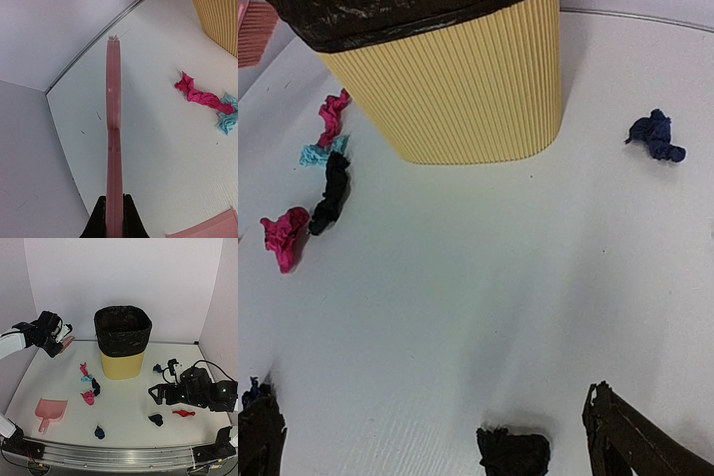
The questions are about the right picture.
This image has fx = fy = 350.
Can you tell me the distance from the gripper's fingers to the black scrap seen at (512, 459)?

I estimate 6.4 in.

